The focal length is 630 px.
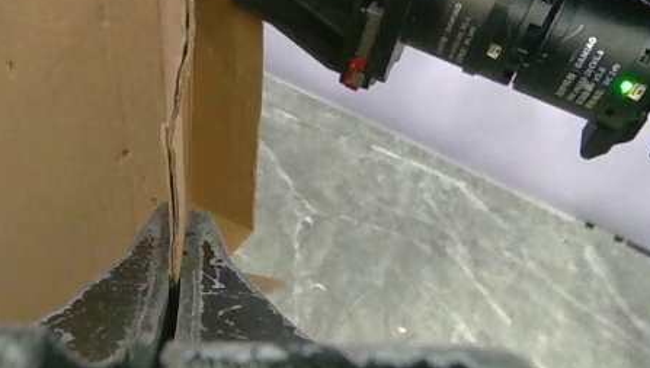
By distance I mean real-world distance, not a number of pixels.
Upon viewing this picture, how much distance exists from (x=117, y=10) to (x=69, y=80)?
0.079ft

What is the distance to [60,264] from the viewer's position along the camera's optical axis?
177mm

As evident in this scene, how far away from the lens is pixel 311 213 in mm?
563

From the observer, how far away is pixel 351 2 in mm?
322

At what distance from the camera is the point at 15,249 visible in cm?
17.6

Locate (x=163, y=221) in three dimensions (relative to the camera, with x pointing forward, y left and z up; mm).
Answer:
(127, 33, -8)

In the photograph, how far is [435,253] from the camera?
0.576 meters

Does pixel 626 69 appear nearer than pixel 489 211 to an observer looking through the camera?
Yes

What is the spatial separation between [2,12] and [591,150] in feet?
0.904

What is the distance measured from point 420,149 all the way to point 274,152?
0.178 metres

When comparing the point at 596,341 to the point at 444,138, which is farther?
the point at 444,138

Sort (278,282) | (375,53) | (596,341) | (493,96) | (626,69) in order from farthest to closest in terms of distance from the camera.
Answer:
(493,96)
(596,341)
(278,282)
(375,53)
(626,69)

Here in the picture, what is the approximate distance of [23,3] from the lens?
0.420ft

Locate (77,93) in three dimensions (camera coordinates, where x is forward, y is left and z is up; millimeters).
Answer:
(140, 58, 21)

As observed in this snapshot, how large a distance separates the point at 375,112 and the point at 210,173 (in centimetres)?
38.8

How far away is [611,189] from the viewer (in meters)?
0.724

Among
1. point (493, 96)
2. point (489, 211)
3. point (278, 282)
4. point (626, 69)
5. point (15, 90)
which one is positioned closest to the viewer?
point (15, 90)

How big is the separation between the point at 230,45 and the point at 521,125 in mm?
435

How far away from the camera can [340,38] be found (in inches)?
13.25

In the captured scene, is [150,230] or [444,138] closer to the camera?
[150,230]

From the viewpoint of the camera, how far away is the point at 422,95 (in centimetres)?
73.7

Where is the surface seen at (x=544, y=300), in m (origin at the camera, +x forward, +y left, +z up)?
(0.574, -0.181, -0.097)

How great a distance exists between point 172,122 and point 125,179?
2.2 cm
